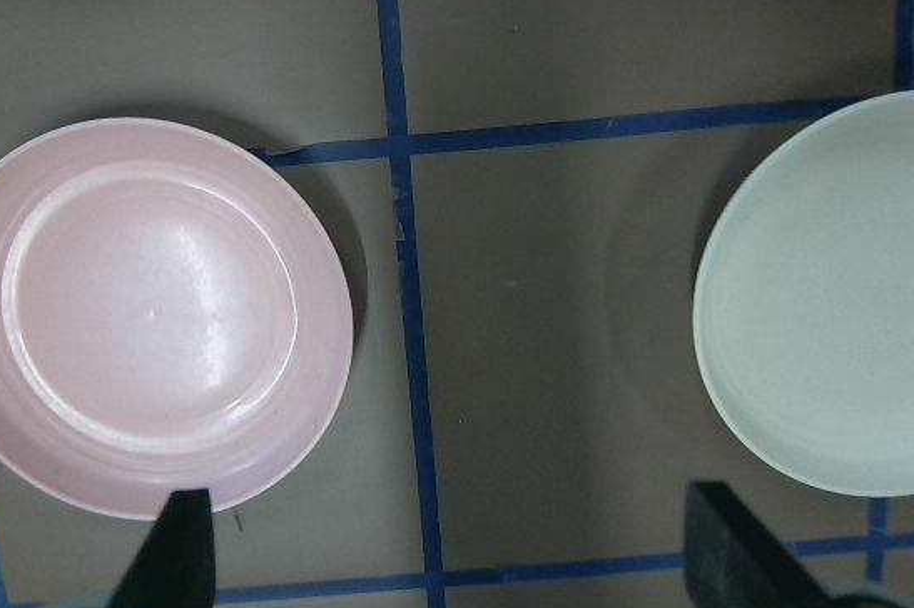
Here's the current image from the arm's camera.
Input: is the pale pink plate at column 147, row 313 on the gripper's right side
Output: no
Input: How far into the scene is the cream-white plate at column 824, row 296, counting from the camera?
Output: 38.4 cm from the camera.
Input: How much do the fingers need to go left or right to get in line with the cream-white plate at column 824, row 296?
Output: Looks like 20.4 cm right.
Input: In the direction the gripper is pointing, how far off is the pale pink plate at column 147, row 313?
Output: Looks like 23.0 cm.
